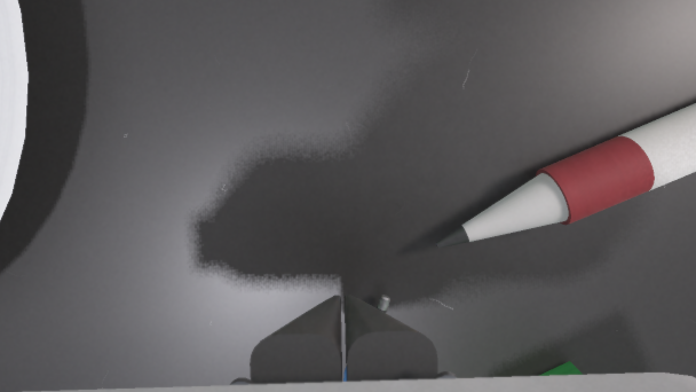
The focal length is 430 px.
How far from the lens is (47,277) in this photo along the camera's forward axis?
145mm

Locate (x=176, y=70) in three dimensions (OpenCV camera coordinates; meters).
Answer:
(-0.055, -0.040, 0.137)

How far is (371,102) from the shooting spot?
13.8 centimetres

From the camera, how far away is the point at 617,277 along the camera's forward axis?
0.143m

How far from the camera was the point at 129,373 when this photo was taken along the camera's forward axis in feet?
0.489

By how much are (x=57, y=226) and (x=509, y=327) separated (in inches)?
6.18

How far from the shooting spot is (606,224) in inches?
5.56

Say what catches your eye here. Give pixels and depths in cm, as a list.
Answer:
- marker (601, 175): 12.1 cm

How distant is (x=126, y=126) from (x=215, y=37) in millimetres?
41

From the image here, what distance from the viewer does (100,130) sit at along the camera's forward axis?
140 mm

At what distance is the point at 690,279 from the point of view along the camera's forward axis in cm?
14.3

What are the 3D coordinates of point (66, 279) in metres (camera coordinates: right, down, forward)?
(-0.096, 0.028, 0.145)

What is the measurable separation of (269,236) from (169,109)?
0.053m

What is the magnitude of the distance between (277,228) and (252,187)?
16mm

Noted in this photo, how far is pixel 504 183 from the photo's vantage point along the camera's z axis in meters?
0.140
